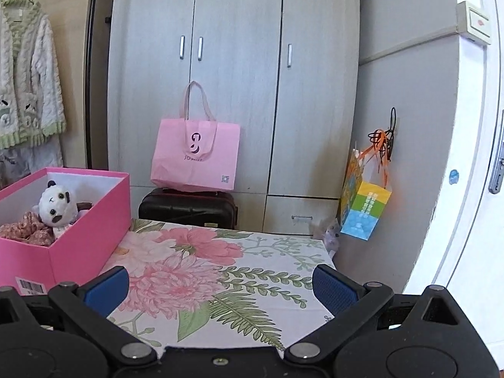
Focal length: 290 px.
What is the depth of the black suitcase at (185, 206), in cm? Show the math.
Actual size ≈ 36.1 cm
Edges: (141, 202), (237, 211)
Size in pixels = √((237 - 141)² + (211 - 202)²) = 96 px
Distance from the camera = focal length · actual size / size in pixels = 290 · 36.1 / 96 = 109.1 cm
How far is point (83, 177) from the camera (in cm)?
52.8
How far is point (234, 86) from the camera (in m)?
1.060
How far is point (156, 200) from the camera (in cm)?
104.4
